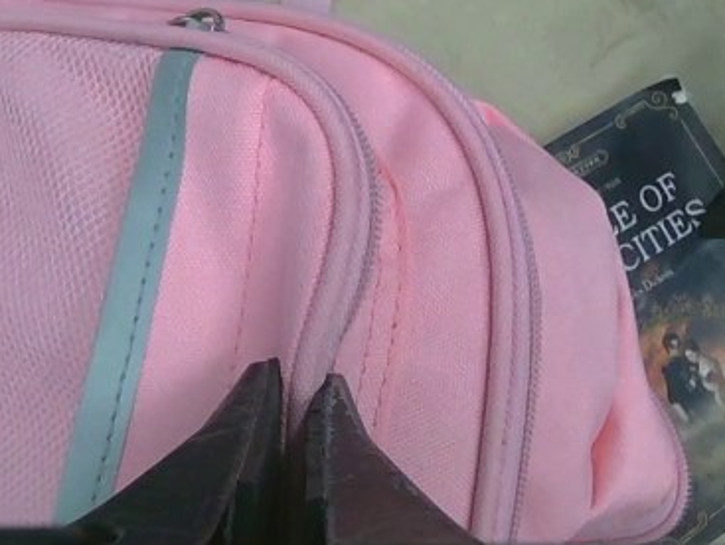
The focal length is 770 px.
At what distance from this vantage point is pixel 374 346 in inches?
5.94

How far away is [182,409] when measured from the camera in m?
0.144

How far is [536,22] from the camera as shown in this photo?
421 mm

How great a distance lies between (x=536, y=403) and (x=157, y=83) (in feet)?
0.323

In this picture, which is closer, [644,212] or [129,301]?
[129,301]

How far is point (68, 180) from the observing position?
0.147 m

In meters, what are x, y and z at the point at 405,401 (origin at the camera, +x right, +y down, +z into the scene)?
(0.008, 0.025, 0.152)

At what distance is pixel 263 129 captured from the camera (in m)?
0.151

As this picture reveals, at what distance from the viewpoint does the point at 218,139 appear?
0.487 feet

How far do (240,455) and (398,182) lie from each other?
7.8 cm

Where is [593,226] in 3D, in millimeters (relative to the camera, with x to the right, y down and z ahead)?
(52, -10, 174)

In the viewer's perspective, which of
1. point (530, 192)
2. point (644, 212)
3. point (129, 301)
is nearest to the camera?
point (129, 301)

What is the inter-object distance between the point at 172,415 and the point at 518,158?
0.092 meters

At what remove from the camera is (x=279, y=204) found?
5.81 inches

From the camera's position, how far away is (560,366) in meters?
0.165

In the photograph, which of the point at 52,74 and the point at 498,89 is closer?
the point at 52,74

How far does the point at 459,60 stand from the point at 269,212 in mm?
288

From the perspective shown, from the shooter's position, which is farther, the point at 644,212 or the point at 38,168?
the point at 644,212

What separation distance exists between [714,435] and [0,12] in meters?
0.362

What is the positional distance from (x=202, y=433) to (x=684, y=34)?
16.65 inches

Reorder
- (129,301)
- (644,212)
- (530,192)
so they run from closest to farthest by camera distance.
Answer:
(129,301)
(530,192)
(644,212)

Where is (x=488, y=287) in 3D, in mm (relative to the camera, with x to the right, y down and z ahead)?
(26, 3, 157)

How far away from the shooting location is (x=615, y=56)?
1.405ft
